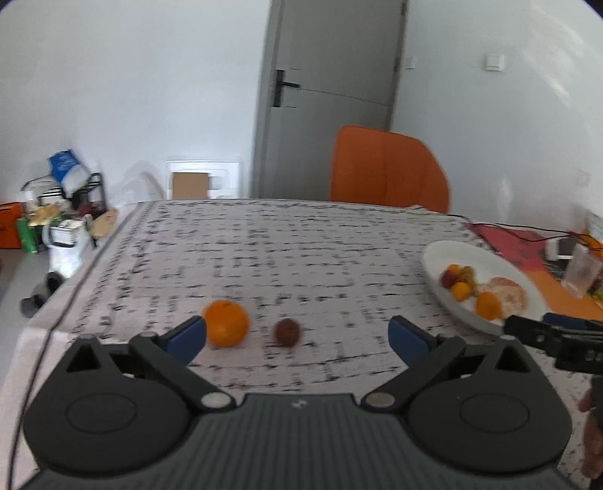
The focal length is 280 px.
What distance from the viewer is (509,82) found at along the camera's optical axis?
743 mm

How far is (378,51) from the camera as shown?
1428mm

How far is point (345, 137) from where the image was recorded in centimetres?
77.2

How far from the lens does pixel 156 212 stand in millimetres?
449

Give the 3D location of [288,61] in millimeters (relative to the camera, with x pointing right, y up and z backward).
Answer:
(-60, 1127, -1384)

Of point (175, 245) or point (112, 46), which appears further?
point (112, 46)

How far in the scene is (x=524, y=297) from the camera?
309 millimetres

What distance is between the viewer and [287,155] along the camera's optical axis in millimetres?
1691

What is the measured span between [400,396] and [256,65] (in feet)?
5.728

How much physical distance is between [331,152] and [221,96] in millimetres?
786

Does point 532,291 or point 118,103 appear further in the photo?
point 118,103

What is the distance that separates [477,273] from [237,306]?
36.2cm

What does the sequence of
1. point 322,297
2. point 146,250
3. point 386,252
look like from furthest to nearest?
1. point 386,252
2. point 146,250
3. point 322,297

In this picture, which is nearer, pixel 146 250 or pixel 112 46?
pixel 146 250

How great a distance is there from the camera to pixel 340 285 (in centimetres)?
32.9

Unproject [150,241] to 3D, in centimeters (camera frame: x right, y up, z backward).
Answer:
(-21.3, 1.5, -36.4)

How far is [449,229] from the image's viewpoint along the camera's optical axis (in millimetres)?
539

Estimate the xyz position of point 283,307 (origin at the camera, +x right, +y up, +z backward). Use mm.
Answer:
(-16, -58, -286)

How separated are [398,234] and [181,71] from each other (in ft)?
5.119

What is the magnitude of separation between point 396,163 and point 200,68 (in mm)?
1260

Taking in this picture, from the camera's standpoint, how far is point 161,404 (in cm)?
5.3

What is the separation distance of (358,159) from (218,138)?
1093 mm

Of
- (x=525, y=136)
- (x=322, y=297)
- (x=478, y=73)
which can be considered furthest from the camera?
(x=478, y=73)
